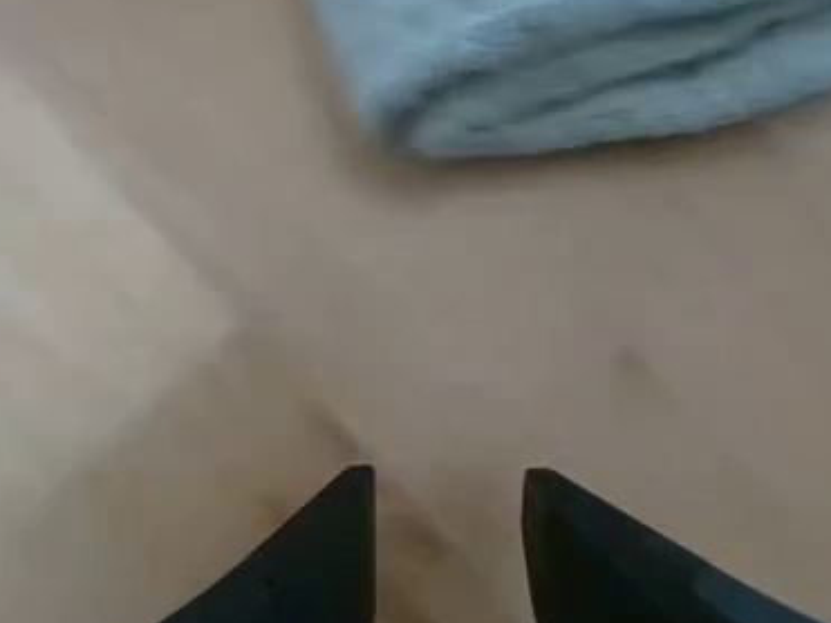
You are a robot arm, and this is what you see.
The straight-line distance between the gripper tips and the light grey towel at (500, 61) is seven centimetres.
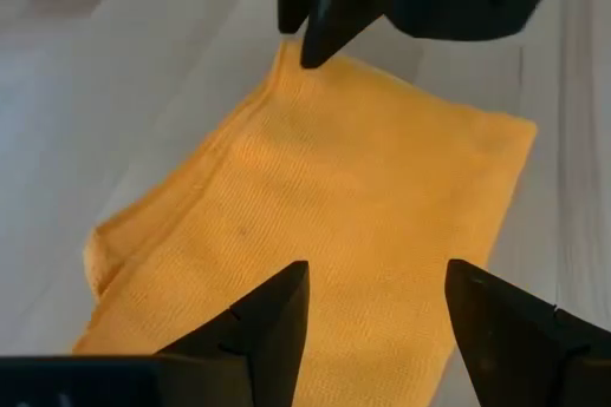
The straight-line distance between the gripper tips and the orange towel at (351, 176) is eleven centimetres.
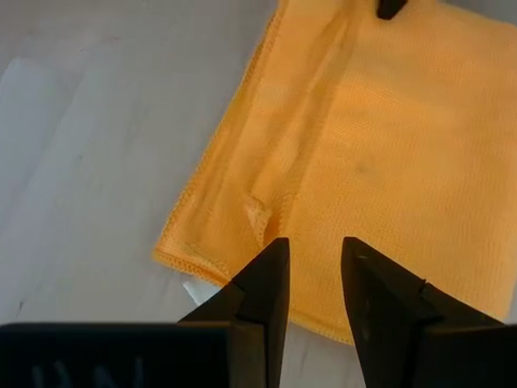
The straight-line distance between the gripper tips and the orange cloth at (374, 147) is ten centimetres.
